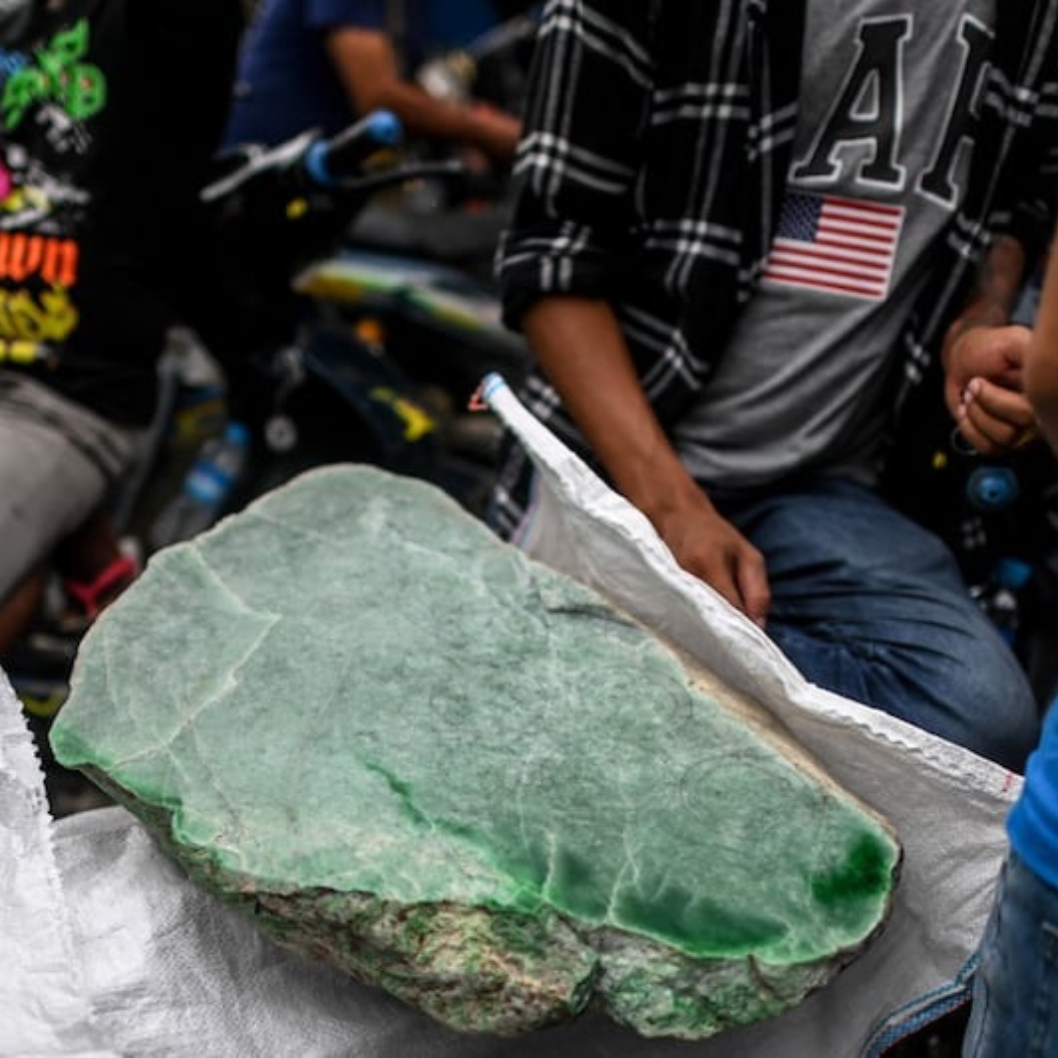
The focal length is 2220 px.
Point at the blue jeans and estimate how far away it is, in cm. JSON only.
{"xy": [883, 617], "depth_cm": 184.7}
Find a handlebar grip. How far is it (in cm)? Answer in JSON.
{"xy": [351, 148], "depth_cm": 258.3}
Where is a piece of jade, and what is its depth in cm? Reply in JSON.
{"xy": [464, 772], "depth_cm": 161.9}
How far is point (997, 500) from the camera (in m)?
1.98
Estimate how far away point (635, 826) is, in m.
1.59
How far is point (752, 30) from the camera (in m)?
1.85
